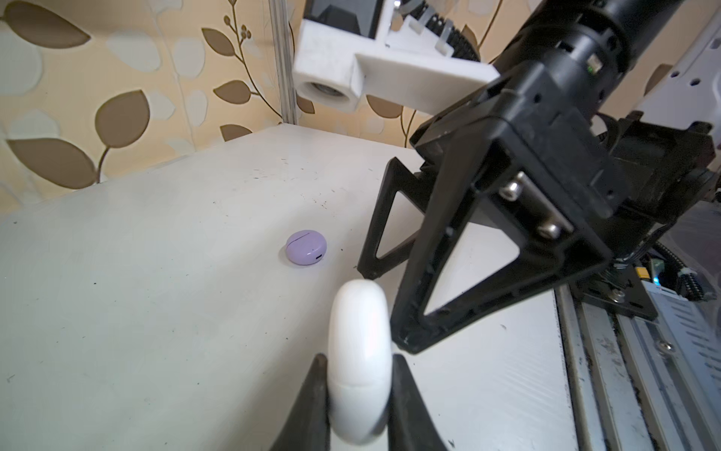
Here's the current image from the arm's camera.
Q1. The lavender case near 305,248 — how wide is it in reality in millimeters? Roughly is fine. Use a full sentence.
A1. The real-world width of the lavender case near 305,248 is close to 49 millimeters.

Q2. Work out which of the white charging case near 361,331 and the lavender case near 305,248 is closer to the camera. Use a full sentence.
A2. The nearer to the camera, of the white charging case near 361,331 and the lavender case near 305,248, is the white charging case.

